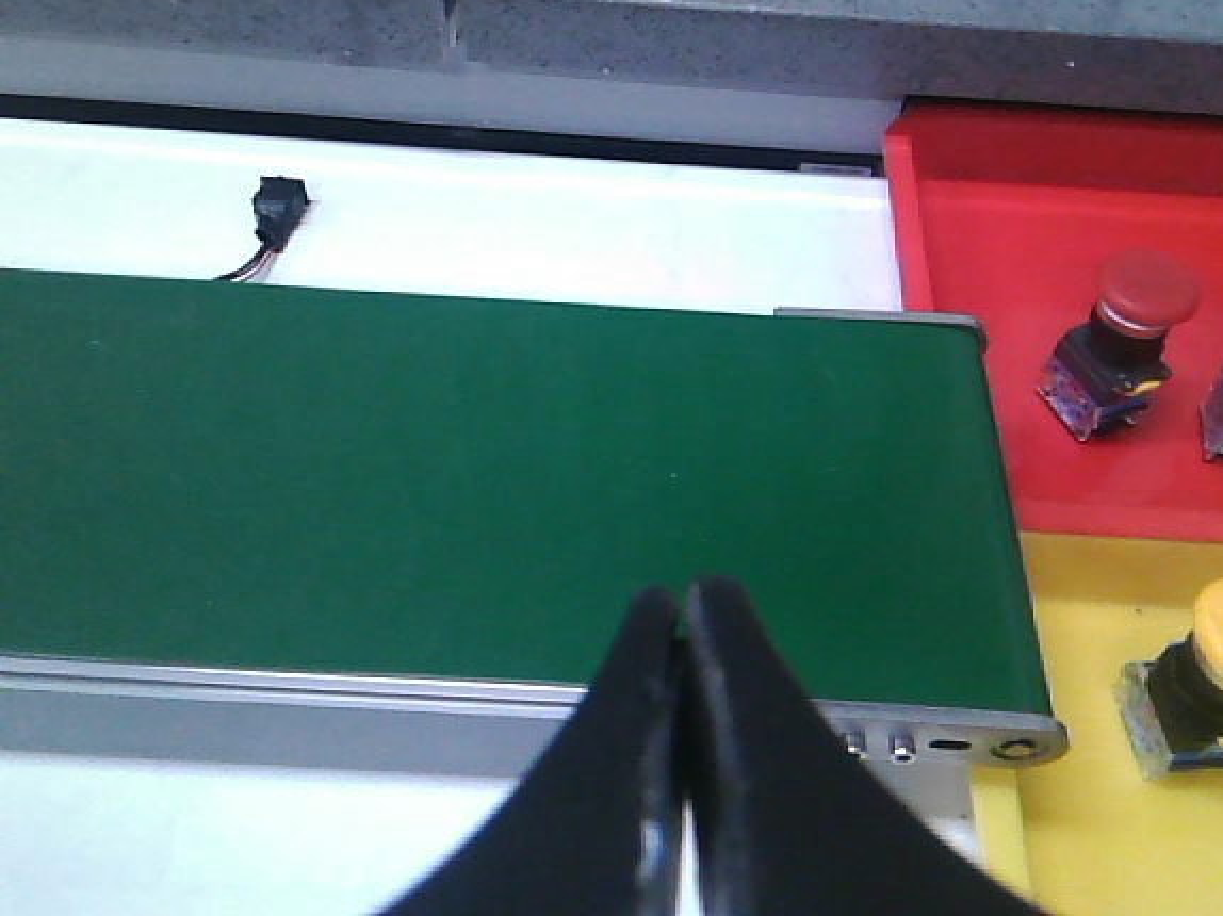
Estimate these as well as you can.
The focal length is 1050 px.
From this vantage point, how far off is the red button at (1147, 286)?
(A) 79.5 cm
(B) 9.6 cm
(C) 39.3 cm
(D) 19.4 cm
C
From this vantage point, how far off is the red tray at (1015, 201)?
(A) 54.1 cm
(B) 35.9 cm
A
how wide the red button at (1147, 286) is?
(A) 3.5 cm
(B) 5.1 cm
A
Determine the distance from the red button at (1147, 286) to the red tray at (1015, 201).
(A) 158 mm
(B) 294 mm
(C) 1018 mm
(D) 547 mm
A
